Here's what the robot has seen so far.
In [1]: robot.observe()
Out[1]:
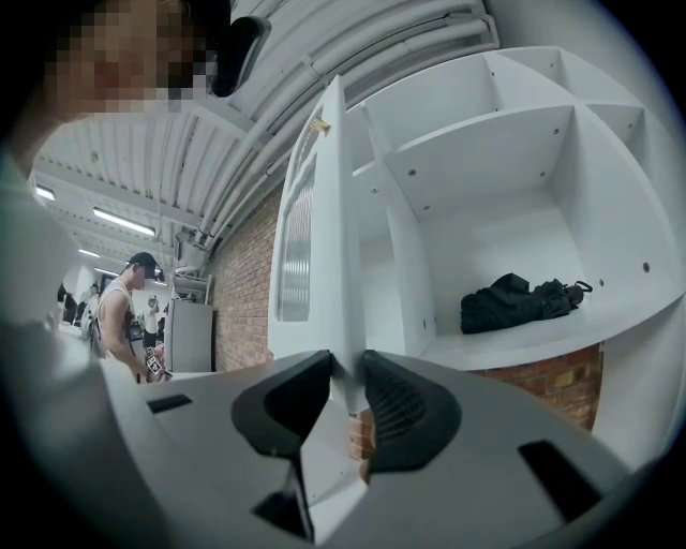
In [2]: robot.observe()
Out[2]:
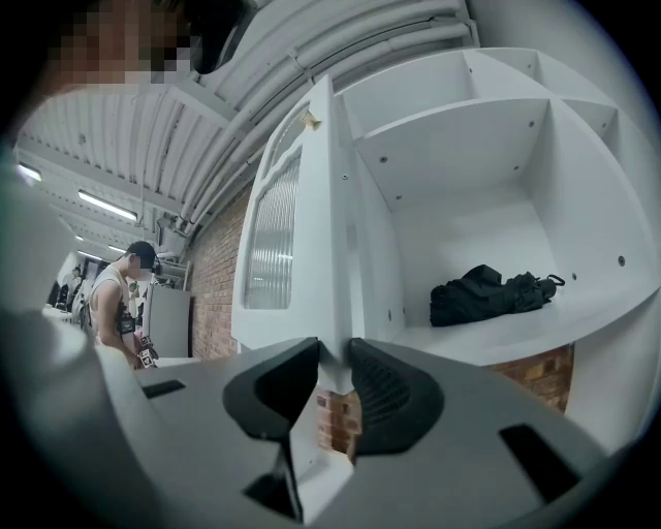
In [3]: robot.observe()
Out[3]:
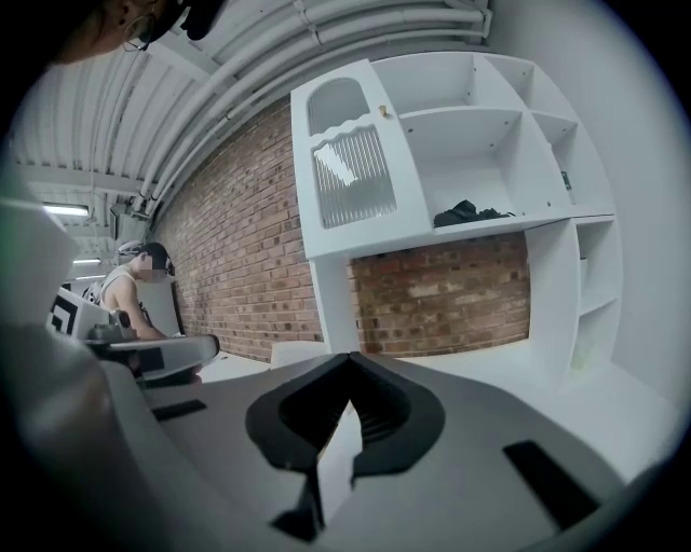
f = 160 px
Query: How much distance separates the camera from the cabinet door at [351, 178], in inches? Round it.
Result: I'd estimate 14 inches.
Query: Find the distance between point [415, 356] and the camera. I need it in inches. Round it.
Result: Depth: 26 inches.
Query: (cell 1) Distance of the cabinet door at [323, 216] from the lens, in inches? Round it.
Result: Depth: 6 inches.
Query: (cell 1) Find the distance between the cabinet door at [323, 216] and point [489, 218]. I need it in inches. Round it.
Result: That's roughly 16 inches.
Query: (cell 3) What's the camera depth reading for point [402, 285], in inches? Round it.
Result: Somewhere near 25 inches.
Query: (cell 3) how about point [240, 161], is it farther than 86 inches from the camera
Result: no
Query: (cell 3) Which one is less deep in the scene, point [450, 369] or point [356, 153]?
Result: Point [356, 153], I think.
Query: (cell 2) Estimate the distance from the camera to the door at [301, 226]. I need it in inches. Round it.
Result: Roughly 6 inches from the viewpoint.
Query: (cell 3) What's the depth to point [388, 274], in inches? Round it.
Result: 26 inches.
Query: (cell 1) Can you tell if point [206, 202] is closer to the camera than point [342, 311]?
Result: no
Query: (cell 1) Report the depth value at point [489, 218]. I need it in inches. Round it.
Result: Close to 12 inches.
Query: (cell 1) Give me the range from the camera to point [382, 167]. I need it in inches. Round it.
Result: Approximately 9 inches.
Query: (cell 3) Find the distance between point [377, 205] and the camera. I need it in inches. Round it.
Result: 14 inches from the camera.
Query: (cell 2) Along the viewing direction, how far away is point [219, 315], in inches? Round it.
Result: Looks like 41 inches.
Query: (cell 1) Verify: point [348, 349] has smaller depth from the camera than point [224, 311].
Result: yes
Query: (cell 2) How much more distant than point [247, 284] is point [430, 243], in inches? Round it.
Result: The gap is 2 inches.
